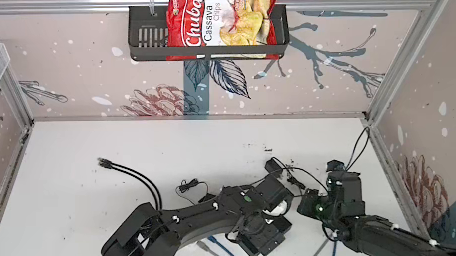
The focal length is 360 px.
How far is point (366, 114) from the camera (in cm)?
128.1
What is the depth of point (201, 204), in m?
0.645
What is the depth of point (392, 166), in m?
1.172
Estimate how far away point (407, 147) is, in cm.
113.4
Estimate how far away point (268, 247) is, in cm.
84.8
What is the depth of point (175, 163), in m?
1.121
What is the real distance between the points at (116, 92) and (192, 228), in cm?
75.2
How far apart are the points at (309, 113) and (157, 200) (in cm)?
65.1
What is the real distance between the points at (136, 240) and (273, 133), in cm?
82.8
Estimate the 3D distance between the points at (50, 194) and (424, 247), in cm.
90.8
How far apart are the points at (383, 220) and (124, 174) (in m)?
0.696
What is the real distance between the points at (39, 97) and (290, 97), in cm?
85.8
